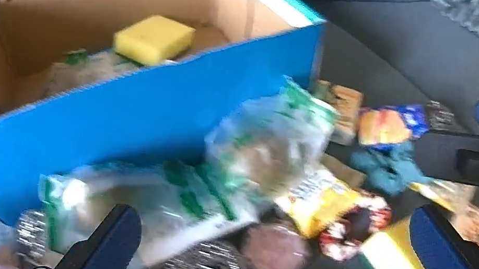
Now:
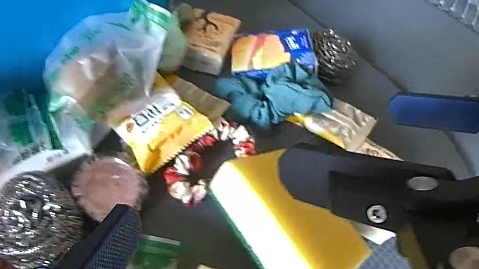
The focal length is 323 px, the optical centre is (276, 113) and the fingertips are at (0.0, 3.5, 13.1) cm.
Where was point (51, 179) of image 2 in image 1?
[229, 247]
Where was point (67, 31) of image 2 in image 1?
[227, 113]
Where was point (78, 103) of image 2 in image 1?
[258, 185]
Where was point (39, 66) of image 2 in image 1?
[197, 140]
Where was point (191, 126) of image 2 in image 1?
[344, 199]
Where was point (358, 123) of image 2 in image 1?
[462, 189]
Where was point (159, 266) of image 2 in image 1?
out of view
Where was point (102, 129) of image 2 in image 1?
[268, 202]
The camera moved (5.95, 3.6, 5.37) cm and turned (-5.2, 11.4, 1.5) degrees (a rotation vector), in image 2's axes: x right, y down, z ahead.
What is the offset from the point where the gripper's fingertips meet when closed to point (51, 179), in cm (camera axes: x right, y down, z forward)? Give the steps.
In image 1: (229, 247)
Lens distortion: too large to triangulate
Estimated depth: about 15.0 cm
Right of the camera: about -12.9 cm
Down from the camera: about 3.8 cm
From the fingertips = (right, down, depth) - fingertips = (-12.9, 3.8, 15.0) - (0.0, 3.5, 13.1) = (-12.9, 0.3, 1.9) cm
Is that point where the fingertips would close? no
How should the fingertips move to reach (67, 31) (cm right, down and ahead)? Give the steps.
In image 1: (227, 113)
Lens distortion: too large to triangulate
Estimated depth: about 18.7 cm
Right of the camera: about -14.7 cm
Down from the camera: about -5.8 cm
From the fingertips = (right, down, depth) - fingertips = (-14.7, -5.8, 18.7) - (0.0, 3.5, 13.1) = (-14.7, -9.3, 5.6) cm
Is that point where the fingertips would close? no
